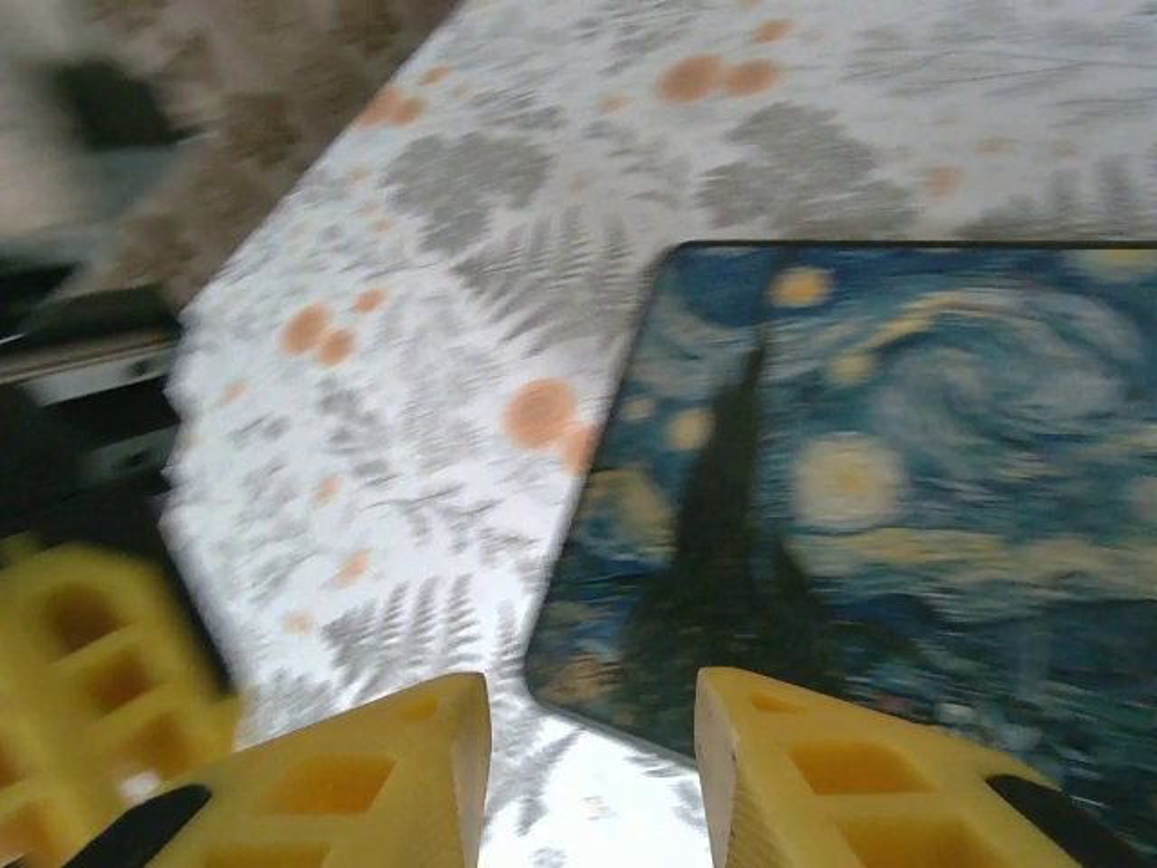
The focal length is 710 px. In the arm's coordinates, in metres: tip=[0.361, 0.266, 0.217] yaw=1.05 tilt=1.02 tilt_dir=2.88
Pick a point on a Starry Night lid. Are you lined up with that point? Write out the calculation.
Starry Night lid: at (870, 489)
Going straight down, the gripper lands at: (806, 784)
Gap right in the image ≈ 0.043 m
Gap up in the image ≈ 0.071 m
Image right, in the arm's axes = (cos(yaw), sin(yaw)) = (cos(1.05), sin(1.05)) = (0.498, 0.867)
Image up, in the arm's axes = (-sin(yaw), cos(yaw)) = (-0.867, 0.498)
Move = gap right × image right + gap up × image up = 0.043 × (0.498, 0.867) + 0.071 × (-0.867, 0.498) = (-0.040, 0.073) m
Goal = tip + move = (0.361, 0.266) + (-0.040, 0.073) = (0.321, 0.339) m
Distance to move = √((-0.040)² + 0.073²) = 0.083 m
Lined up (within 0.02 m)? 0.083 ≥ 0.02, so no
